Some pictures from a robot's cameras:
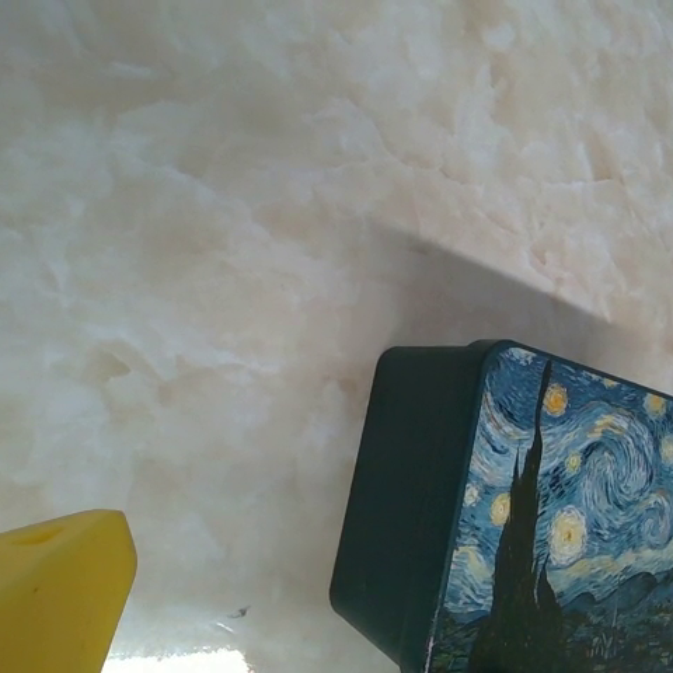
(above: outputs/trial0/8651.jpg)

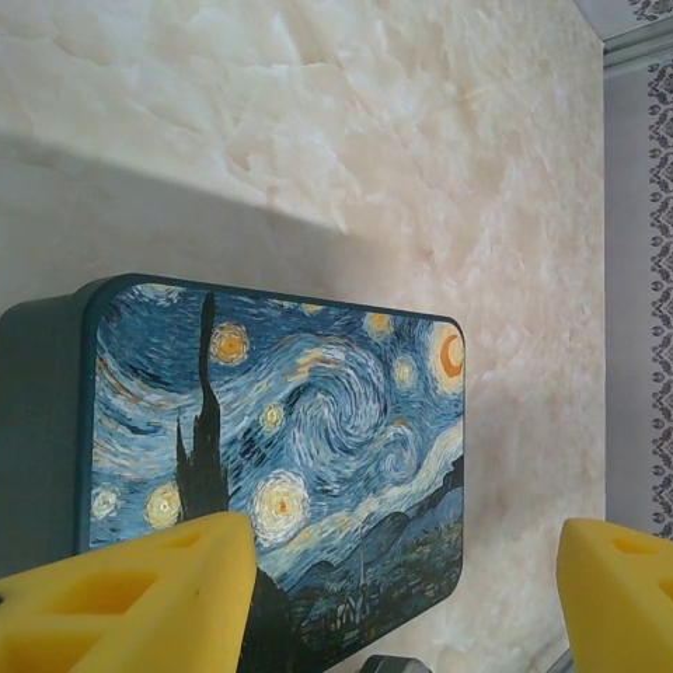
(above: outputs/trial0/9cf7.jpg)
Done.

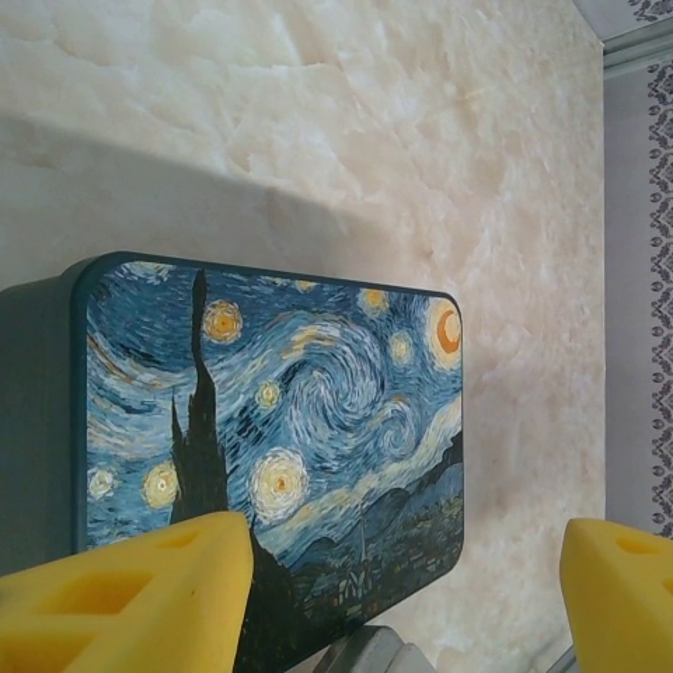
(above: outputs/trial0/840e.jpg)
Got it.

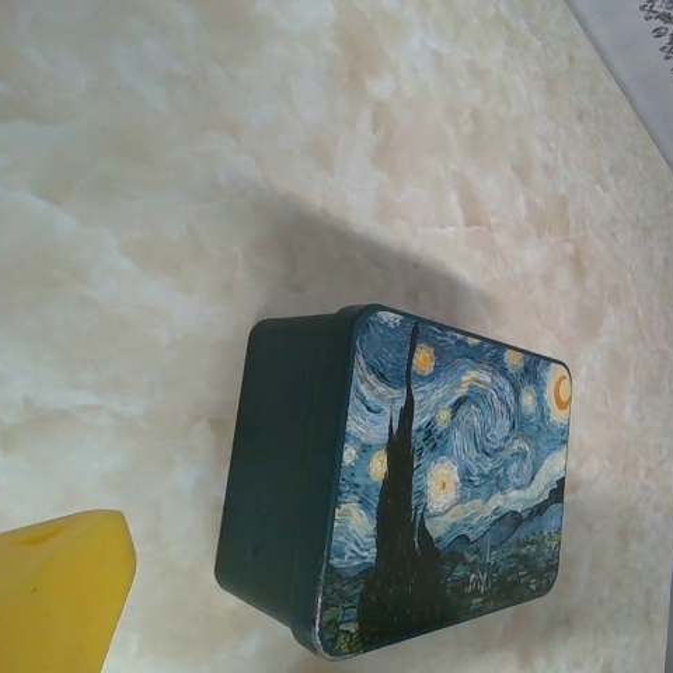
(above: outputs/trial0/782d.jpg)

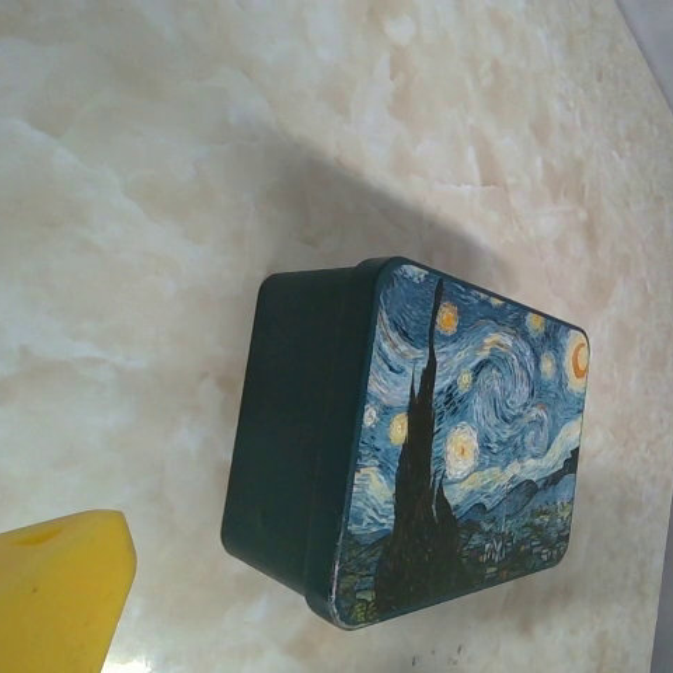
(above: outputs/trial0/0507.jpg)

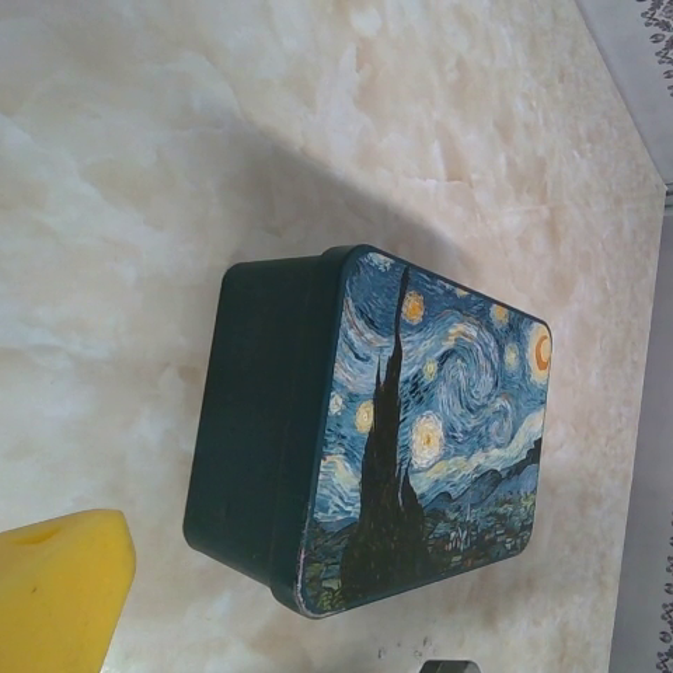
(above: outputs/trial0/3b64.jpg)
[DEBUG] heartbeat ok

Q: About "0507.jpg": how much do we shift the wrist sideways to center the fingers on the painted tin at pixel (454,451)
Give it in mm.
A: right by 19
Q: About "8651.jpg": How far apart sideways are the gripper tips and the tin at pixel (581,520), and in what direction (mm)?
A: right by 71
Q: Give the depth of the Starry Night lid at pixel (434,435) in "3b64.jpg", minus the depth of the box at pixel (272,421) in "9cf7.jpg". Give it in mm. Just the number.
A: 55
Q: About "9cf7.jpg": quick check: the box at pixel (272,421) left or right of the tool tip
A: left
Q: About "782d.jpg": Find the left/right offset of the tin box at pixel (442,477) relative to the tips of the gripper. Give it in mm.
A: right by 15
